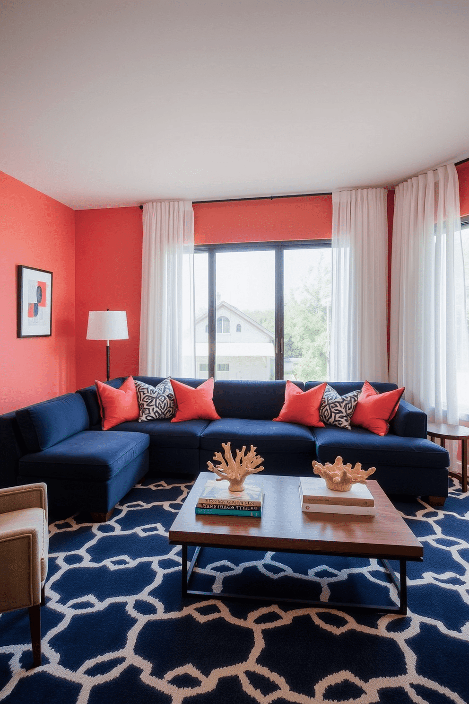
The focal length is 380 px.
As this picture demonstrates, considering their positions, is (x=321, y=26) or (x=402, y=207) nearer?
(x=321, y=26)

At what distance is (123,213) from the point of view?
483 centimetres

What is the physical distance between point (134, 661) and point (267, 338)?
3530mm

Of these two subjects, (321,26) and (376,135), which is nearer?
(321,26)

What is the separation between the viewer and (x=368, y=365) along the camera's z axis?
427 centimetres

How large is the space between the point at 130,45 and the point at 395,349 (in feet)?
11.7

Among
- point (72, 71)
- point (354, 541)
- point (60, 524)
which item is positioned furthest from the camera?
point (60, 524)

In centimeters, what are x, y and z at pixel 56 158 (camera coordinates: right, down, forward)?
(-160, -173, 342)

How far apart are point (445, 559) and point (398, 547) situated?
911 mm

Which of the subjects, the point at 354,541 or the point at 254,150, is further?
the point at 254,150

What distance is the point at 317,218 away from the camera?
176 inches

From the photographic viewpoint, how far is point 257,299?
4.69 m

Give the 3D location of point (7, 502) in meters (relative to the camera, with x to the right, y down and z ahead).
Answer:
(-1.11, 0.73, 1.86)

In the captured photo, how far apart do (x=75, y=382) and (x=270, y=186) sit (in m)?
3.44

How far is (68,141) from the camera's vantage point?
312cm

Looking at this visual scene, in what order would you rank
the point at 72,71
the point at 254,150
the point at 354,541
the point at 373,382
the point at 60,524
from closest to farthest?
the point at 354,541 → the point at 72,71 → the point at 60,524 → the point at 254,150 → the point at 373,382

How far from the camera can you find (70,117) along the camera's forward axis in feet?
9.04

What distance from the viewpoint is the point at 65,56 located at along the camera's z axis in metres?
2.14

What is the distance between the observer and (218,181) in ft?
13.3

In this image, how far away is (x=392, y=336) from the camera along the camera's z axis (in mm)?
4219

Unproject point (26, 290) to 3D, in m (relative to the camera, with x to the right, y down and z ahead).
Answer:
(-2.19, -0.65, 4.02)

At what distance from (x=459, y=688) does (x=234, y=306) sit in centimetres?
388

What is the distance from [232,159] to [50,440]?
113 inches
